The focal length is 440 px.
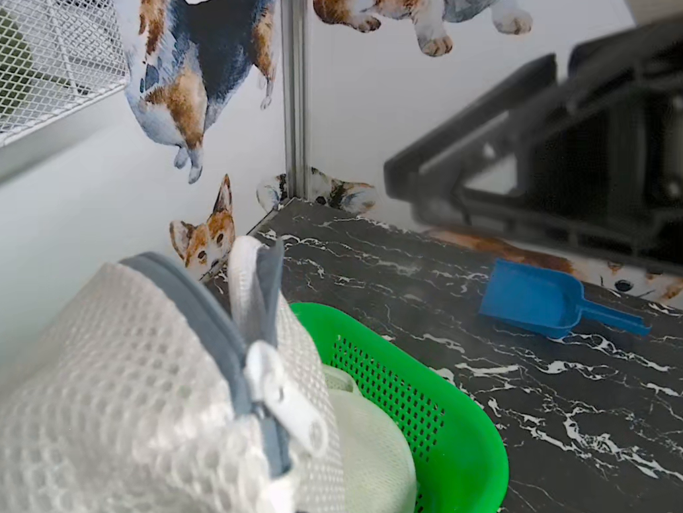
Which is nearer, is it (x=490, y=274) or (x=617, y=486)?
(x=617, y=486)

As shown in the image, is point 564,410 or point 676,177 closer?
point 676,177

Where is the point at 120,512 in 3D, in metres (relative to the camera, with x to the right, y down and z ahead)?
(-0.041, 0.045, 0.075)

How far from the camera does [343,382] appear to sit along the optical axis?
0.487 metres

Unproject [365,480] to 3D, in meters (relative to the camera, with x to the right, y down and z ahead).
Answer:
(0.020, 0.194, 0.405)

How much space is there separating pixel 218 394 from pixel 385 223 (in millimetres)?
796

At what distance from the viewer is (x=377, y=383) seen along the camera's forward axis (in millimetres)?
468

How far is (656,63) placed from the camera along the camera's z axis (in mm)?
155

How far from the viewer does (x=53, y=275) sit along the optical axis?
44.4 cm

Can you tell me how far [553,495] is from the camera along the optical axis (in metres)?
0.452

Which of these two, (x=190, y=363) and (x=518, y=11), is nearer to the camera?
(x=190, y=363)

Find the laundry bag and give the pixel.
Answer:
[104,447]

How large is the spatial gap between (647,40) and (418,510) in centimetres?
39.6

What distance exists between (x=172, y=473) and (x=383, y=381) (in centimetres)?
40.5

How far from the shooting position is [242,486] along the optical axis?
73 millimetres

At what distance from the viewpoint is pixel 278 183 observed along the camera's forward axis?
848 millimetres

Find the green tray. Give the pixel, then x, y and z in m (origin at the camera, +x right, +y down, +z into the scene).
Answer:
[474,468], at (0.108, 0.168, 0.383)

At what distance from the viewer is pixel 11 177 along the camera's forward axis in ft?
1.252

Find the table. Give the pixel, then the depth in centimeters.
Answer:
(652, 481), 47.3 centimeters

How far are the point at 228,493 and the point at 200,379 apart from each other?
0.020 m
